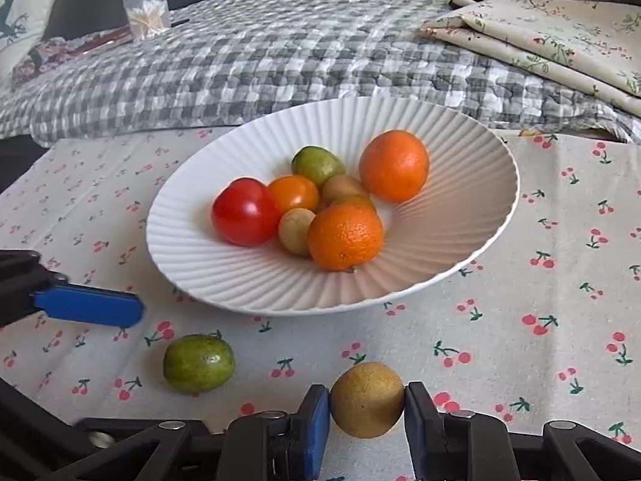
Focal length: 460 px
In image terms, the vertical direction the green fruit seen at 198,363 must move to reach the orange seen at 393,168 is up.
Relative to the red tomato seen at 245,215, the white ribbed plate seen at 465,204 is on the right in the image.
In the frame, the orange seen at 393,168 relative to the green fruit seen at 198,363 is on the right.
